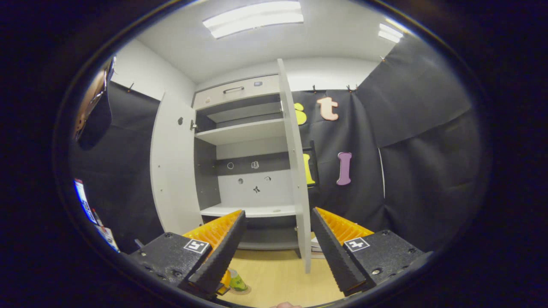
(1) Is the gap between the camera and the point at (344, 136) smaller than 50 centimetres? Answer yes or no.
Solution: No
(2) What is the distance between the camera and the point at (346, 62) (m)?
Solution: 1.231
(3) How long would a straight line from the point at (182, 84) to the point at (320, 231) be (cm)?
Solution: 245.1
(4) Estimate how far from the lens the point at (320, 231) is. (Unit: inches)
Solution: 4.2
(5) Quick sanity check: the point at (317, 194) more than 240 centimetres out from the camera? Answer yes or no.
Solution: No
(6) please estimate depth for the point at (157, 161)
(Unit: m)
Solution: 0.360
